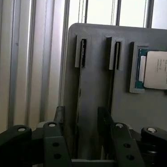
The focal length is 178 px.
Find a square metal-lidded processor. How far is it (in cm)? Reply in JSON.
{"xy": [160, 69], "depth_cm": 19.5}
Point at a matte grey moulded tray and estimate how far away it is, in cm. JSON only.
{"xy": [96, 37], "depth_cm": 20.8}
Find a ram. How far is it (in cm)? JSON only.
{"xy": [79, 95], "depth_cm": 20.8}
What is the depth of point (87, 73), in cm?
21.0
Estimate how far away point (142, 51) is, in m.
0.197
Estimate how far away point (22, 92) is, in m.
0.220
